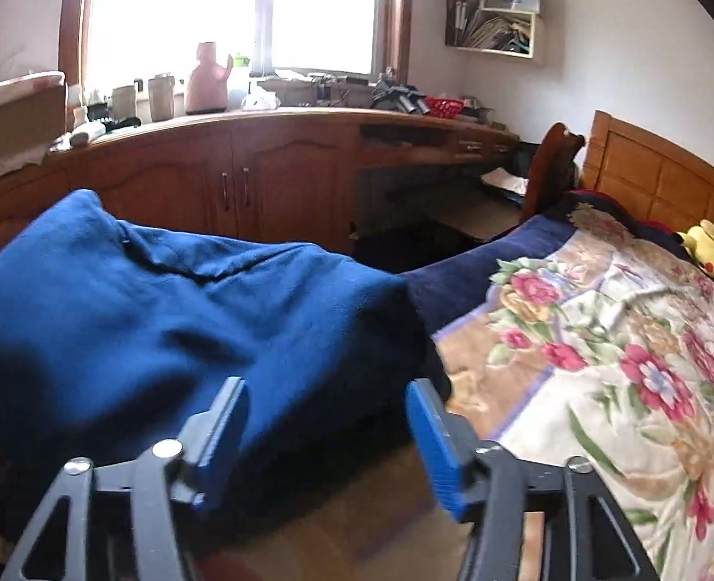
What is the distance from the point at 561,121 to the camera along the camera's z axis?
1.37 metres

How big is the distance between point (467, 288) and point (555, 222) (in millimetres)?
691

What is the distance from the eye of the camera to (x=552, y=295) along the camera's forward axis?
0.58 meters

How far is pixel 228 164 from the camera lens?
2.287 feet

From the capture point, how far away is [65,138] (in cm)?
46.9

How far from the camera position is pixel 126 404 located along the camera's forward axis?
129mm

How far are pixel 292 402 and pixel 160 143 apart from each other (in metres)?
0.66

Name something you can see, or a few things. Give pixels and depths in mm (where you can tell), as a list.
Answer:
- flowered blanket (625,364)
- long wooden cabinet (245,170): 734 mm

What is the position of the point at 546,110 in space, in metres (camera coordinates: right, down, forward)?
(1.043, -0.961, 1.403)

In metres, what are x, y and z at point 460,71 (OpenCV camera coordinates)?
(0.636, -1.280, 1.608)

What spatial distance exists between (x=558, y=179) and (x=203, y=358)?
1.29 m

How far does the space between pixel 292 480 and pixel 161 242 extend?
22.1 centimetres

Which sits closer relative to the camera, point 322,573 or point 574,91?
point 322,573

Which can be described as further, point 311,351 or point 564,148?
point 564,148

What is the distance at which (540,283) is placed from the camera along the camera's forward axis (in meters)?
0.61

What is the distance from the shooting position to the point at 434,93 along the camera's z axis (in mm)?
1582

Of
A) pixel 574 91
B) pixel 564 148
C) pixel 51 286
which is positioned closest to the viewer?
pixel 51 286

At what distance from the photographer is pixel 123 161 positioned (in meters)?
0.53
